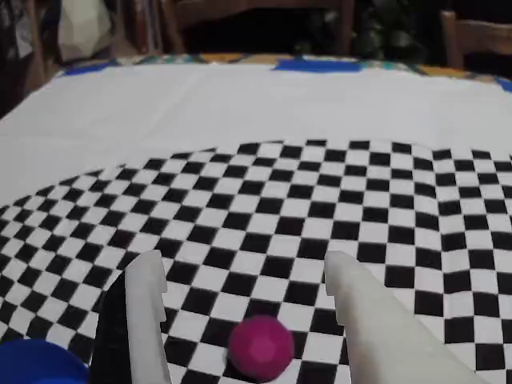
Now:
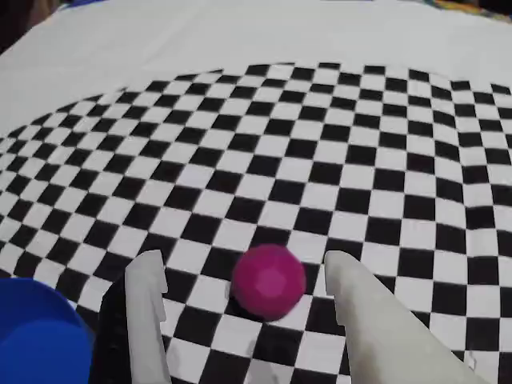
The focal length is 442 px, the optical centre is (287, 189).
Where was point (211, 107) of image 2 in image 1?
[206, 186]
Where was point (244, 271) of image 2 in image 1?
[239, 339]
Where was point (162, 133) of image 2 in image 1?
[161, 210]
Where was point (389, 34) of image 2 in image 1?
[374, 106]
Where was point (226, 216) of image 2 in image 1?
[222, 290]
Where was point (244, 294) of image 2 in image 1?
[239, 359]
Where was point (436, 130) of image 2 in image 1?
[417, 202]
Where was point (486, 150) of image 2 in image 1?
[465, 216]
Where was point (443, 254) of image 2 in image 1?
[421, 317]
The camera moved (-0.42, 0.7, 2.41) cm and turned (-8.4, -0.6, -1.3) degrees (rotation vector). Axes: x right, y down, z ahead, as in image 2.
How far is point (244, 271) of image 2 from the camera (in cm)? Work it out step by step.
In image 1: (239, 339)
Lens distortion: too large to triangulate
Estimated depth ≈ 19.0 cm
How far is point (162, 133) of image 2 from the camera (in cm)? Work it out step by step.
In image 1: (161, 210)
Lens distortion: too large to triangulate
Estimated depth ≈ 31.1 cm
